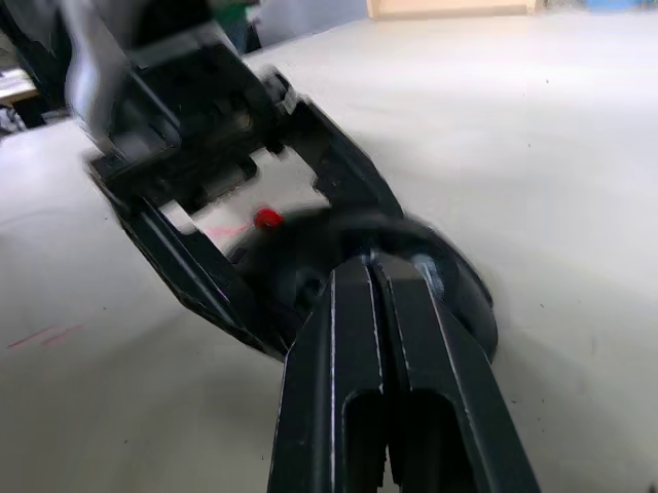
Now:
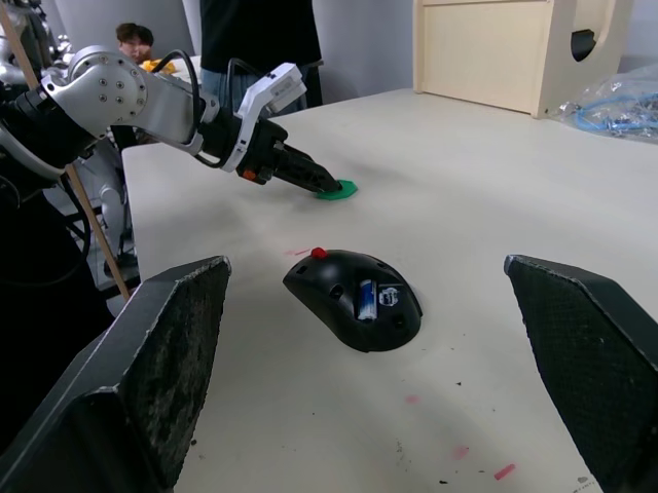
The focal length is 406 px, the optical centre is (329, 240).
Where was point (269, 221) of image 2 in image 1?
hidden
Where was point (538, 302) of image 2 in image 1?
on the gripper
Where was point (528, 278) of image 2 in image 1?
on the gripper
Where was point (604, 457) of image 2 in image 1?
on the gripper
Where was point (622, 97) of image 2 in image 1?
out of view
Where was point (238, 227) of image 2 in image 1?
hidden
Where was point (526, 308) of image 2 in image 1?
on the gripper
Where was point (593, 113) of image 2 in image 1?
out of view
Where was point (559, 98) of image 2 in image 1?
out of view
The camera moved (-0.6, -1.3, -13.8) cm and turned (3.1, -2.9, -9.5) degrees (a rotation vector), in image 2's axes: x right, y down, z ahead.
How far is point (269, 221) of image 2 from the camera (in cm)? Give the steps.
Match in image 1: hidden, so can't triangulate
Depth by eye ≈ 41.0 cm
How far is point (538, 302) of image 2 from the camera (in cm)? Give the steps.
Match in image 1: it moves with the camera, so can't triangulate
Depth by eye ≈ 8.9 cm
